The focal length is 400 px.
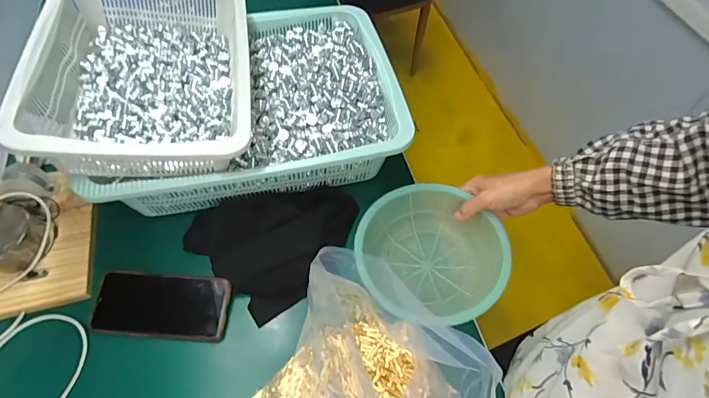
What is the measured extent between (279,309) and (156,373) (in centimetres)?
15.7

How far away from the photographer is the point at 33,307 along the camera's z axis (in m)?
0.496

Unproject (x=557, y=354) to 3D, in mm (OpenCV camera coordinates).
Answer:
(201, 154, 392)

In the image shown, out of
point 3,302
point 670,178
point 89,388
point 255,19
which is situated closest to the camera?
point 670,178

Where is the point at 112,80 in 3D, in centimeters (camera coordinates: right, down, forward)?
(-33.2, -16.2, 54.3)

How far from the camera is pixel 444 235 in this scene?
56.8cm

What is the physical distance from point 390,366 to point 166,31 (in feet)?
1.892

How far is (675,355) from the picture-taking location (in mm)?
240

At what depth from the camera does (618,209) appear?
0.435 metres

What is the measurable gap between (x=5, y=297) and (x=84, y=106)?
0.855 feet

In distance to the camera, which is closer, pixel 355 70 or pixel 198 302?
pixel 198 302

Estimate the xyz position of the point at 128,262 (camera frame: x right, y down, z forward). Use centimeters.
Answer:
(-30.4, 8.5, 53.4)

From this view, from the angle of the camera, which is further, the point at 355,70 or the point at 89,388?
the point at 355,70

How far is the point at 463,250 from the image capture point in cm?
55.2

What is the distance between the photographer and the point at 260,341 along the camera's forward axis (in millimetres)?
498

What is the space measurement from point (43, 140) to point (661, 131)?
0.619m

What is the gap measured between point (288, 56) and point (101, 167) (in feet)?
0.968

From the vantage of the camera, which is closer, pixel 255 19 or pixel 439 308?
pixel 439 308

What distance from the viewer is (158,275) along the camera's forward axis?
1.701 feet

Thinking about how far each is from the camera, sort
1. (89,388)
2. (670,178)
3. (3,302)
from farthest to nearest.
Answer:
(3,302) > (89,388) > (670,178)

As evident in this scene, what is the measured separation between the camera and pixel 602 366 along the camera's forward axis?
0.313 m

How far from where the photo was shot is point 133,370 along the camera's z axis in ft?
1.534

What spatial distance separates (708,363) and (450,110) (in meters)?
1.738
